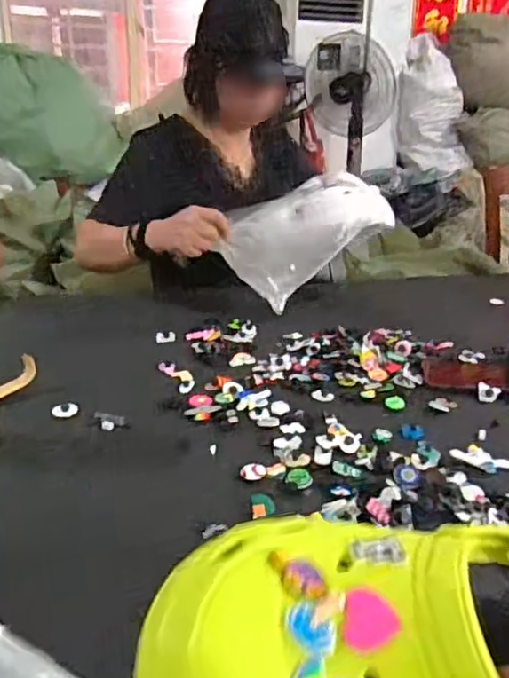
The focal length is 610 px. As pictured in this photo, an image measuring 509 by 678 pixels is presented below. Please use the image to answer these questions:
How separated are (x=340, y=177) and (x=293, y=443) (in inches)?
21.84

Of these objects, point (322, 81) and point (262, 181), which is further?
point (322, 81)

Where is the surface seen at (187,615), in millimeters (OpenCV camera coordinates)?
(-31, 128, 288)

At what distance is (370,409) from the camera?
0.76 m

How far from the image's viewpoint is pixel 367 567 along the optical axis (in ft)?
1.00

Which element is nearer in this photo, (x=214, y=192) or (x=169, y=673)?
(x=169, y=673)

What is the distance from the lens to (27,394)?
778 mm

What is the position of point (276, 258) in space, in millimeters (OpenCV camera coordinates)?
(34, -122, 916)

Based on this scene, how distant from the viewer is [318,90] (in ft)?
9.03

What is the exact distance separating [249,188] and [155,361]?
1.744 ft

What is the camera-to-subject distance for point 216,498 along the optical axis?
605 millimetres

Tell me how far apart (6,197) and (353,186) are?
60.41 inches

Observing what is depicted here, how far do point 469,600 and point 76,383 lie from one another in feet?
2.06

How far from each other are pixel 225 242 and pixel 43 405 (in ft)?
1.21

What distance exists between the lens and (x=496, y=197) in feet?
5.64

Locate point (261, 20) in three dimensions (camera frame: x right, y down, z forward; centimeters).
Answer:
(1.2, -55.8, 104.1)

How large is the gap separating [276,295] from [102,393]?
1.010 feet

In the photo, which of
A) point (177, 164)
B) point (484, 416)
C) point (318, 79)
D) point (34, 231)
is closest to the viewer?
point (484, 416)

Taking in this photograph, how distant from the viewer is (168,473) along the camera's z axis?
0.64 m

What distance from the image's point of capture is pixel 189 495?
61.0 centimetres

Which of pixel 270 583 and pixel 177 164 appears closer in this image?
pixel 270 583

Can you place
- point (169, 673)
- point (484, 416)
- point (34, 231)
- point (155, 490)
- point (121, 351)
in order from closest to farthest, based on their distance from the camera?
1. point (169, 673)
2. point (155, 490)
3. point (484, 416)
4. point (121, 351)
5. point (34, 231)

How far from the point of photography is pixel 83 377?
0.83 metres
